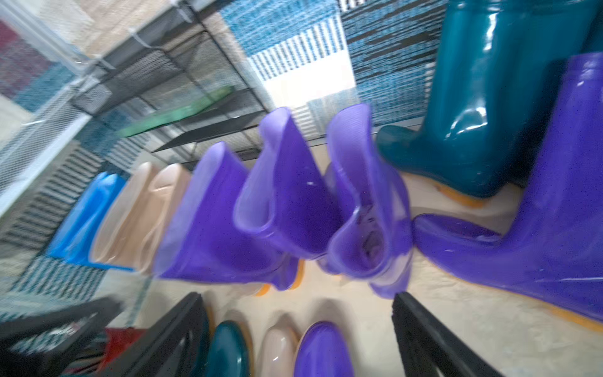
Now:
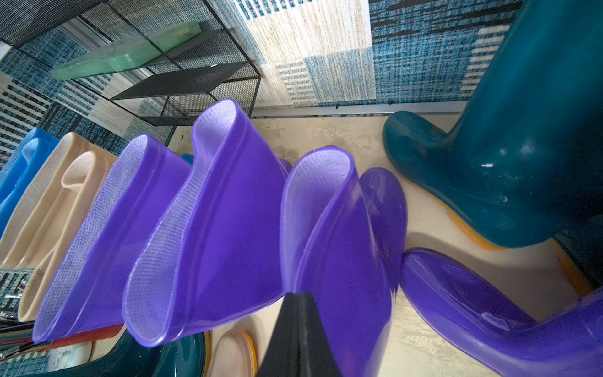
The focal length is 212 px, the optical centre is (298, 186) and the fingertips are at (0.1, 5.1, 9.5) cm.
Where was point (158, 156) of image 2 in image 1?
[229, 159]
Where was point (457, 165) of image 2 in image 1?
[432, 143]
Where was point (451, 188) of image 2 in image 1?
[433, 163]
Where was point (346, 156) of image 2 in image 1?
[362, 115]
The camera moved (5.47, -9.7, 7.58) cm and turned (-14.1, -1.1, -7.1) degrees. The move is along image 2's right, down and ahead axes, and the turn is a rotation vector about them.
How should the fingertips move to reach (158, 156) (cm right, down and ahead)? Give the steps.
In image 1: (229, 159)
Lens distortion: small
Corrected for the turn = (229, 159) rotated by (14.1, 1.1, 7.1) degrees = (236, 95)
Parallax in x = 236 - 158 = 78 px
Pixels from centre = 236 - 298 = -62 px
Depth = (focal length * move right - pixels from centre * move ahead) / parallax = (212 * 5.47 - (-62) * 7.58) / 78 = (1159.64 - (-469.96)) / 78 = 1629.6 / 78 = 20.9 cm
Right of the camera ≈ -13.7 cm
Down from the camera ≈ -2.7 cm
Offset = (right, down, depth) - fingertips = (-13.7, -2.7, 20.9) - (0.1, 5.1, 9.5) = (-13.8, -7.8, 11.4) cm
If I closed now, would that point be between the fingertips? no
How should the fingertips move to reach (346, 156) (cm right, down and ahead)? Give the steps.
In image 1: (362, 115)
Lens distortion: small, but non-square pixels can throw off triangulation
Estimated depth ≈ 12.4 cm
Right of the camera ≈ 2.8 cm
Down from the camera ≈ -1.6 cm
Offset = (right, down, depth) - fingertips = (2.8, -1.6, 12.4) - (0.1, 5.1, 9.5) = (2.7, -6.7, 2.9) cm
If I closed now, would that point be between the fingertips? no
